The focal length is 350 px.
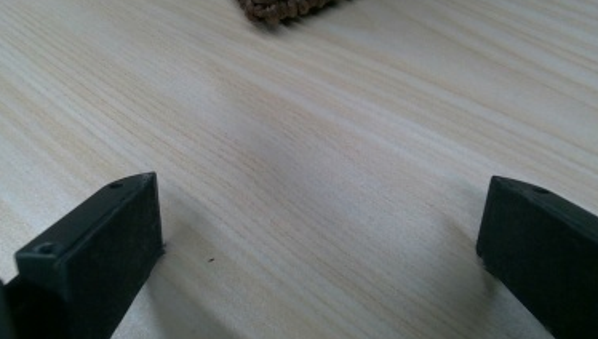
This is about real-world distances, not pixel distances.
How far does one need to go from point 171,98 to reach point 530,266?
0.367 feet

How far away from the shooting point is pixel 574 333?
0.07 meters

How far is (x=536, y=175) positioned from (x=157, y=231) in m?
0.11

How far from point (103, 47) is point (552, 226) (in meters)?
0.15

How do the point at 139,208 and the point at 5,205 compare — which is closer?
the point at 139,208

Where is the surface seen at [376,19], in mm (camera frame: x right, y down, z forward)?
(31, -61, 141)

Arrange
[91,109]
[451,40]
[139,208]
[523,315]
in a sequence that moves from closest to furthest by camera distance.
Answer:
[139,208], [523,315], [91,109], [451,40]

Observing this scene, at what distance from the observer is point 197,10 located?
140 millimetres

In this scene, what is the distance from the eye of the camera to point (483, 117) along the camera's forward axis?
0.12 meters

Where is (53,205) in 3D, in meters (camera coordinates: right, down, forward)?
(-0.073, 0.011, 0.099)

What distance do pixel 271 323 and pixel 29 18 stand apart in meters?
0.15

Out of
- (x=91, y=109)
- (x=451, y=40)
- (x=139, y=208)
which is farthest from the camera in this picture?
(x=451, y=40)

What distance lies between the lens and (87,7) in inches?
5.44

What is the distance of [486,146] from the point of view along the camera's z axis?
0.12 m

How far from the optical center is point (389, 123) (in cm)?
11.8

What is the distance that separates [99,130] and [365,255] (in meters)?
0.09

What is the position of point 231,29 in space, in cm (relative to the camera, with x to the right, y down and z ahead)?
(-2.7, -5.6, 13.5)

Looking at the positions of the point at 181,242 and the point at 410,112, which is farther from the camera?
the point at 410,112

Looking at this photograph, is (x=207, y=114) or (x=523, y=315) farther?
(x=207, y=114)

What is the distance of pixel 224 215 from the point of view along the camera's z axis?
101mm

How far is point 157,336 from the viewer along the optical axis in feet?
0.28

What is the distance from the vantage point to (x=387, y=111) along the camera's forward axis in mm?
121

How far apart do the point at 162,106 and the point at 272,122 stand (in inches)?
1.52
